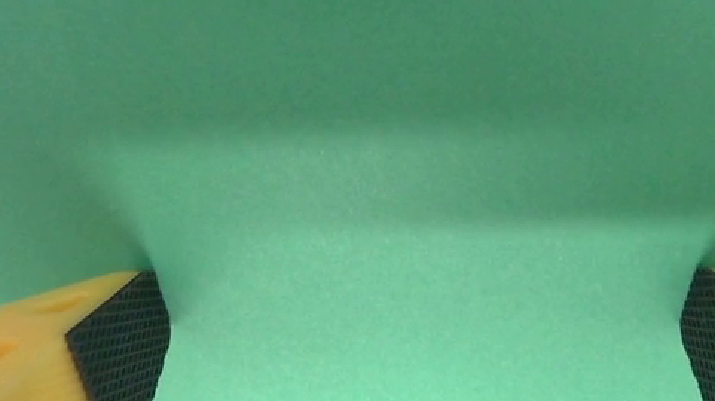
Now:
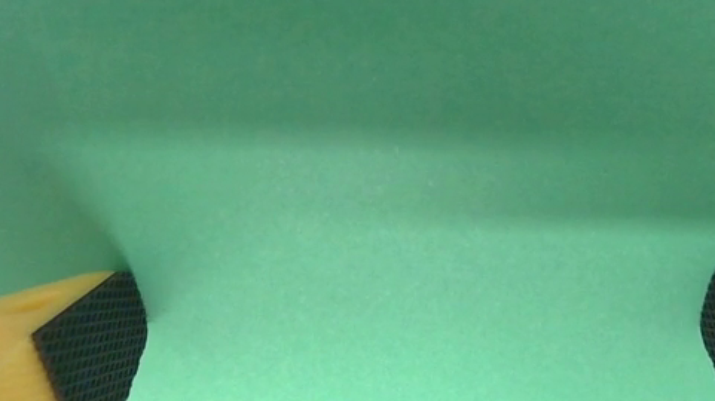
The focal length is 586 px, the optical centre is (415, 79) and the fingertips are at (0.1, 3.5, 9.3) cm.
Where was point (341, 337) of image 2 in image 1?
[348, 349]
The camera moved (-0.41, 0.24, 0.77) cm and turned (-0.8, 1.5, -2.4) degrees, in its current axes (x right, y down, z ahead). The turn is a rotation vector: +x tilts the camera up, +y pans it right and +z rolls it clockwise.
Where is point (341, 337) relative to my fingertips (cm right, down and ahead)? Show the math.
Match in image 1: (348, 349)
Lens distortion: small
Corrected for the turn = (348, 349) rotated by (0.8, -1.5, 2.4) degrees = (322, 337)
Shift in x = 322 − 341 = -19 px
Pixels from centre = 322 − 415 = -93 px
Depth = (focal length × move right − pixels from centre × move ahead) ÷ shift = (586 × (-0.41) − (-93) × 0.77) ÷ (-19) = (-240.26 − (-71.61)) ÷ (-19) = -168.65 ÷ (-19) = 8.9 cm
Right of the camera = (x − centre x) × depth ÷ focal length = (341 − 415) × 8.9 ÷ 586 = -1.1 cm
Down from the camera = (y − centre y) × depth ÷ focal length = (337 − 79) × 8.9 ÷ 586 = 3.9 cm
From the fingertips = (right, down, depth) − fingertips = (-1.1, 3.9, 8.9) − (0.1, 3.5, 9.3) = (-1.2, 0.4, -0.4) cm
If I closed now, would that point be between the fingertips? yes
